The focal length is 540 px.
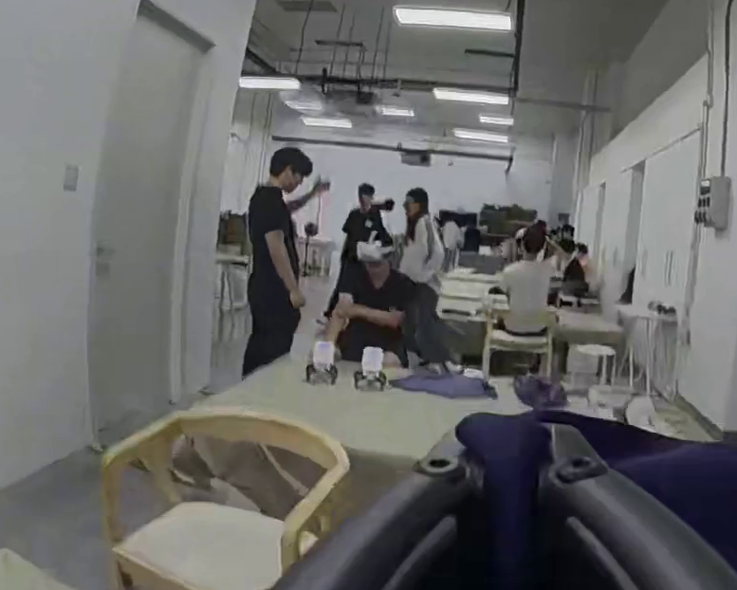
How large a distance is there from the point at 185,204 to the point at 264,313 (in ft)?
2.825

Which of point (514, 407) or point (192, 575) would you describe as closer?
point (192, 575)

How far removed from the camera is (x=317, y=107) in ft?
26.698

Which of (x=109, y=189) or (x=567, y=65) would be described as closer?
(x=109, y=189)

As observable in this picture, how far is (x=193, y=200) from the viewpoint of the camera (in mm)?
3321

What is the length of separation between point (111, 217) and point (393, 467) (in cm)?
187.9

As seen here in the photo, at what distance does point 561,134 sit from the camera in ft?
23.746

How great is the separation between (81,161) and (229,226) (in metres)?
4.323

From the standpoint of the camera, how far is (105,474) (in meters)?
1.211

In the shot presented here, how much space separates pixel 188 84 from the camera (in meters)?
3.084

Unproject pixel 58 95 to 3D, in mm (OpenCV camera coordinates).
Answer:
(-1405, -780, 2056)

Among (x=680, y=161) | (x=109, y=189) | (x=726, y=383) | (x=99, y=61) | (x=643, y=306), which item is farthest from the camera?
(x=643, y=306)

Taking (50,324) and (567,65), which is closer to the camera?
(50,324)

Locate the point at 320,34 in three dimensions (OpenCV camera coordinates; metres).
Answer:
(-1.049, -4.542, 8.931)

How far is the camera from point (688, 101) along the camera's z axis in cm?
397.6

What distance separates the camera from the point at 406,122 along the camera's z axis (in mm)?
7685

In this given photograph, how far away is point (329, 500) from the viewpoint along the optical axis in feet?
3.940

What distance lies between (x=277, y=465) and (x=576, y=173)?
661.7 centimetres

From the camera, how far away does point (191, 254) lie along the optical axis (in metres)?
3.392

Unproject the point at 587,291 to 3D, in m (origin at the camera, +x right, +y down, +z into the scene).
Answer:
(2.670, -0.002, 6.259)

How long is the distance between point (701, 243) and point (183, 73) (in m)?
3.888

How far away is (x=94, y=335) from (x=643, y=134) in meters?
5.791

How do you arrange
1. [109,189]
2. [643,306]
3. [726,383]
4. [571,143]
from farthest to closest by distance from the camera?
[571,143] → [643,306] → [726,383] → [109,189]
